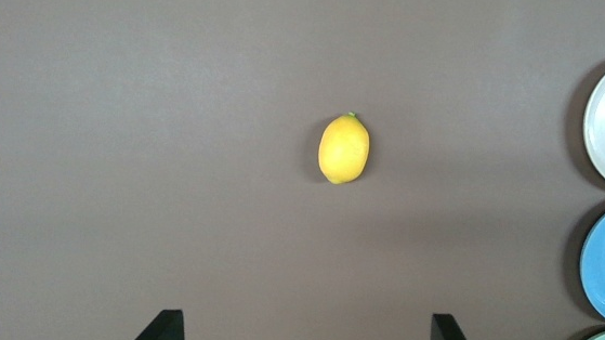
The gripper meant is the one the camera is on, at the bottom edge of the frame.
Aiming the tool tip at the yellow lemon without moving forward requires 2 cm right and 6 cm up.
From where the picture was taken, the yellow lemon is about 51 cm away.
